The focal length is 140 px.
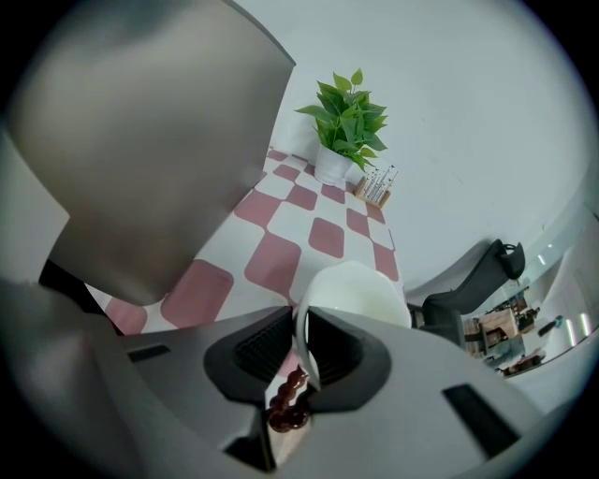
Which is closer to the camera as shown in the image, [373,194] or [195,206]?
[195,206]

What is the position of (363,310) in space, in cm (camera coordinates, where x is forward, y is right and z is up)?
(13.7, 7.0, -8.0)

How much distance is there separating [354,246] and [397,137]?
40.0 centimetres

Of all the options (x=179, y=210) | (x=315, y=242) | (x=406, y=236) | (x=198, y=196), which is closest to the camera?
(x=179, y=210)

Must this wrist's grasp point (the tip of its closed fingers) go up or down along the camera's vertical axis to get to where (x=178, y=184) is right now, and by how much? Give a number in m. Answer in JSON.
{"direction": "up", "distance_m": 0.093}

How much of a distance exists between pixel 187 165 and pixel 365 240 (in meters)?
0.311

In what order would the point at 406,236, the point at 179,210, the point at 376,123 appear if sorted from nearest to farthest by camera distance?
the point at 179,210 → the point at 376,123 → the point at 406,236

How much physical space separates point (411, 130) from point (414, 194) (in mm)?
237

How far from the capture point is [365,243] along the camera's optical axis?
11.05 inches

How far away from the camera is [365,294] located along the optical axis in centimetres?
13.6

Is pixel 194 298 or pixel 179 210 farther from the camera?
pixel 194 298

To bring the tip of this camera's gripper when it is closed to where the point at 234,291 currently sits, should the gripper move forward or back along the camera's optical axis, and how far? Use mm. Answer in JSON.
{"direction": "forward", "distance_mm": 44}

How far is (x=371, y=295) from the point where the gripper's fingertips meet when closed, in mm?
89

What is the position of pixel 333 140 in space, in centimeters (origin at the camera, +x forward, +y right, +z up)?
(28.7, 7.9, 22.3)

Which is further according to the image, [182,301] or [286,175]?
[286,175]

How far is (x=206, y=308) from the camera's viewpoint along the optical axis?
5.04 inches

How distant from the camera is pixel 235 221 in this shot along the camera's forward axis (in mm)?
212

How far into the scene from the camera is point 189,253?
138 millimetres

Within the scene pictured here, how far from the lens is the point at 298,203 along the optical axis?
0.293m

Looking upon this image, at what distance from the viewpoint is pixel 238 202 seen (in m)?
0.231

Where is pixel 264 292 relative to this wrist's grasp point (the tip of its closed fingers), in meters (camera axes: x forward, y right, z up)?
(0.056, -0.036, -0.015)

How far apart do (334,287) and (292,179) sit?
0.301 m

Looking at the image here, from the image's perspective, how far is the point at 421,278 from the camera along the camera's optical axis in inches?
30.36

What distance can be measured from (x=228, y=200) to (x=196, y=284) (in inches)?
4.81

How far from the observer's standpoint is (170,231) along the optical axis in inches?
3.81

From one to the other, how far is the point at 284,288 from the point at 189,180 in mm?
156

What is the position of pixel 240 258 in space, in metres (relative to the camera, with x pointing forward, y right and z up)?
(0.178, -0.079, -0.029)
